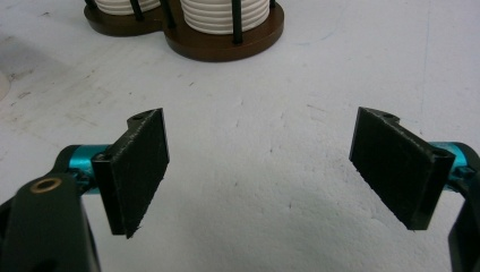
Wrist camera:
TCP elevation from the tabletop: 0.022 m
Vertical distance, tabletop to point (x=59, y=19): 0.000 m
